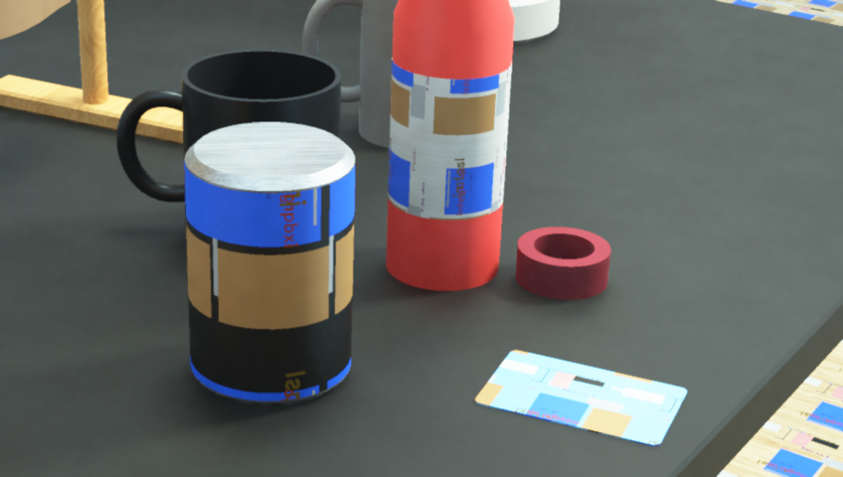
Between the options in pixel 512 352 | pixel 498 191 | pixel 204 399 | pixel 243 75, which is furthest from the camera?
pixel 243 75

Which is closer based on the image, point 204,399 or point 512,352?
point 204,399

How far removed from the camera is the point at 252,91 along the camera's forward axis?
867 mm

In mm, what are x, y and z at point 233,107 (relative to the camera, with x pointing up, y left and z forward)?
(66, 95, 788)

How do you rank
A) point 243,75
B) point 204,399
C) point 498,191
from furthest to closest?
point 243,75
point 498,191
point 204,399

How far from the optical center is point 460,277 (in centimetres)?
80.6

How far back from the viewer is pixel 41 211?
2.885 ft

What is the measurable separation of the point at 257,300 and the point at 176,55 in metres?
0.504

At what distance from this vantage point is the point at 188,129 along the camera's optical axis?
2.672ft

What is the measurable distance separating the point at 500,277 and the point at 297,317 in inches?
6.89

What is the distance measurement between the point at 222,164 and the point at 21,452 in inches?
5.80

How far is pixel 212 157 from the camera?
2.199 feet

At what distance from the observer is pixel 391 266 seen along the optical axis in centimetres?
82.1

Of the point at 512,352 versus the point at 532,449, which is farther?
the point at 512,352

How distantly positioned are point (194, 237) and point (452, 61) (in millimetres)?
162

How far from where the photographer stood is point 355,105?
1.054 meters

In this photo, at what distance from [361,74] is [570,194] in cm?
15.9

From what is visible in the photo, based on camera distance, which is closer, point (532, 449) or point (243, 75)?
point (532, 449)

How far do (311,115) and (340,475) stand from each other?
0.222 metres

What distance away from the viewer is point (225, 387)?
27.33 inches

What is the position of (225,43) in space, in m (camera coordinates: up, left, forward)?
(0.145, 0.146, 1.166)

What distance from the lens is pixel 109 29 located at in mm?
1186

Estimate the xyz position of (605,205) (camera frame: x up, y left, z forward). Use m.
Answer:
(0.019, -0.108, 0.917)
